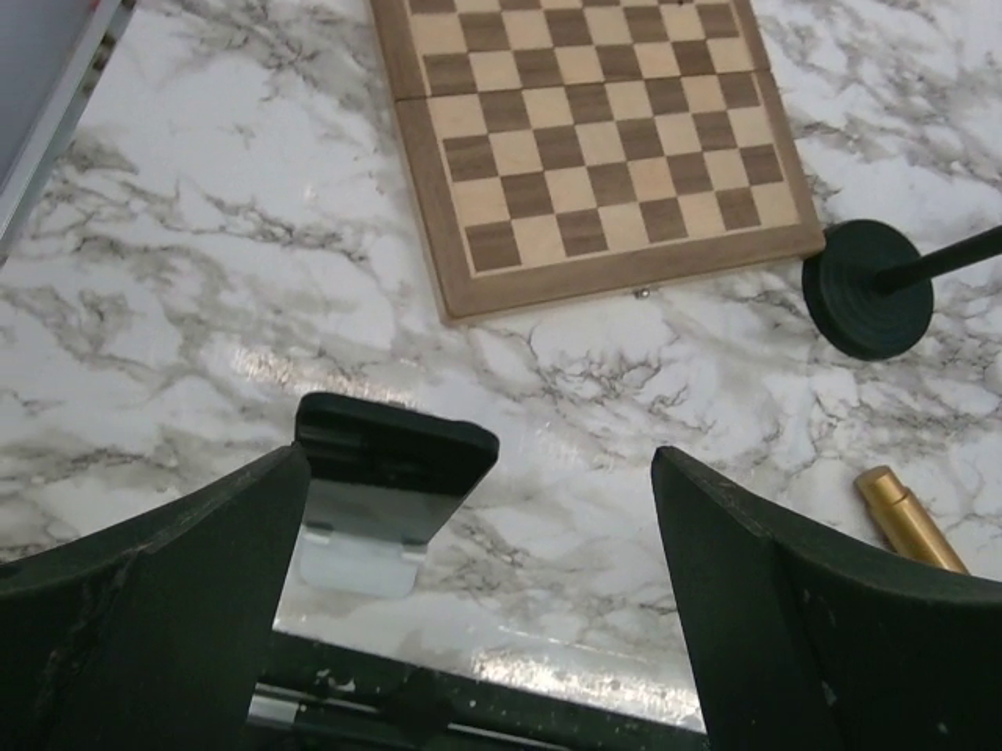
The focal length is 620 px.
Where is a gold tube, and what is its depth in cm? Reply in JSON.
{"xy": [910, 528], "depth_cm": 42.4}
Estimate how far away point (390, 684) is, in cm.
36.7
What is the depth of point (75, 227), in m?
0.350
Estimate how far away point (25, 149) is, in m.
0.359
